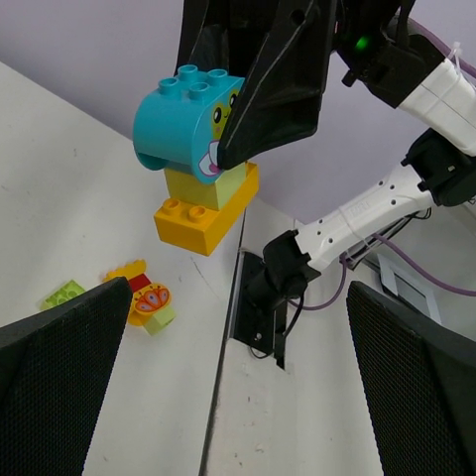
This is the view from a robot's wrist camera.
1. So is the yellow lego seen at (214, 195) left of the fingers, or right of them?
Aligning the TCP with the yellow lego seen at (214, 195) requires a shift to the left.
2. Tell me how far into the scene the yellow lego seen at (214, 195) sits, measured from the camera. I need it in inches.
The yellow lego seen at (214, 195) appears at a camera distance of 7.8 inches.
